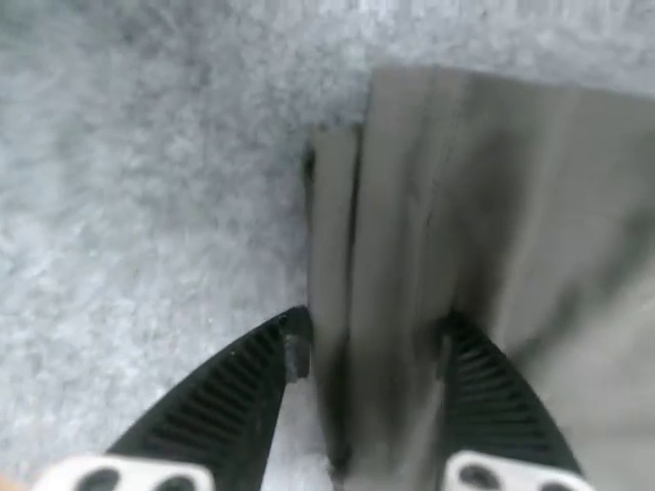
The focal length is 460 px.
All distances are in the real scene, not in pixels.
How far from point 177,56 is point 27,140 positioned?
37 millimetres

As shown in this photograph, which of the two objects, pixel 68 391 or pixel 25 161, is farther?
pixel 68 391

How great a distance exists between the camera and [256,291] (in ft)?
0.383

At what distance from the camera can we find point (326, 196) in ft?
0.349

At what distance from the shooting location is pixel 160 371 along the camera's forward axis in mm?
125

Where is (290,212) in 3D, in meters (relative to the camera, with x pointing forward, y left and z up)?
(0.109, 0.011, 0.008)

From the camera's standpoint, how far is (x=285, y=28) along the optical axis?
0.306 feet

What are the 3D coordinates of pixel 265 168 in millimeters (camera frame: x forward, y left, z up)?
(104, 16, 18)

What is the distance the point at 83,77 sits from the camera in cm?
9.3

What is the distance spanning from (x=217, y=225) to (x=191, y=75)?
33mm

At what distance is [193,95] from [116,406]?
0.088 metres

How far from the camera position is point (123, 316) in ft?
0.385

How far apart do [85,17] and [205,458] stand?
85mm

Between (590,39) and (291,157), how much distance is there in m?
0.068

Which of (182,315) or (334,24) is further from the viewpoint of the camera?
(182,315)

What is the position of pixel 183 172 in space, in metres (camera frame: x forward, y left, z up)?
(0.103, 0.034, 0.016)

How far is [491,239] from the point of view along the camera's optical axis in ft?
0.379

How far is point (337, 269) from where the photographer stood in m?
0.115

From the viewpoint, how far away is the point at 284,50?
3.74 inches

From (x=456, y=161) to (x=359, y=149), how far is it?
23 mm

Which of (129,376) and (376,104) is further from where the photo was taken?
(129,376)
